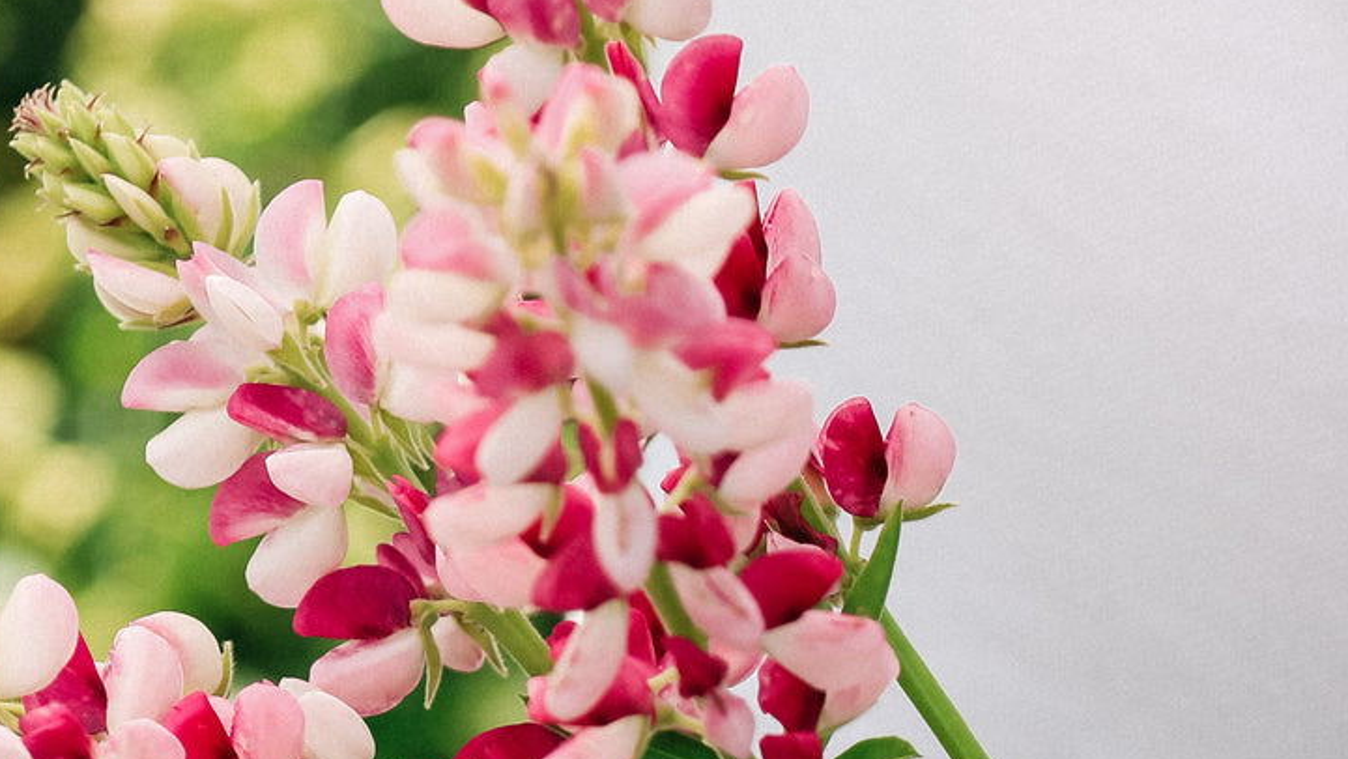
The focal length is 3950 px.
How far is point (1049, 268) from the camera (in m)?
0.440
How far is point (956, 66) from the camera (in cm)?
44.9
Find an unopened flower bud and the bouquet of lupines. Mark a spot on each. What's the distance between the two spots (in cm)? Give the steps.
Unopened flower bud: pixel (129, 199), depth ≈ 31.1 cm
Bouquet of lupines: pixel (533, 558), depth ≈ 28.9 cm
Offset in the image plane ≈ 4.2 cm
Depth offset = 31.1 − 28.9 = 2.2 cm
Straight-line distance = √(offset in the image plane² + depth offset²) = √(4.2² + 2.2²) = 4.7 cm
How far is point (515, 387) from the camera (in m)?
0.279
